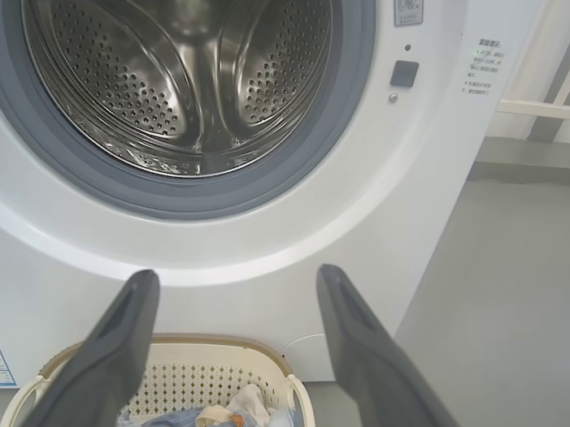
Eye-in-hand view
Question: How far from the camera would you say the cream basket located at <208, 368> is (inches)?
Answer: 19.4in.

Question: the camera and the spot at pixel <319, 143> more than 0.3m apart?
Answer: Yes.

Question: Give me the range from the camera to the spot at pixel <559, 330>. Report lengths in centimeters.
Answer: 76.2cm.

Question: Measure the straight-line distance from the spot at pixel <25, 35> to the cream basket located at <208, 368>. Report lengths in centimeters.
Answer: 40.5cm.

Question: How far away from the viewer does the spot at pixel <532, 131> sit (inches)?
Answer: 55.3in.

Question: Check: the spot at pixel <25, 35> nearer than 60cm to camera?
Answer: Yes.

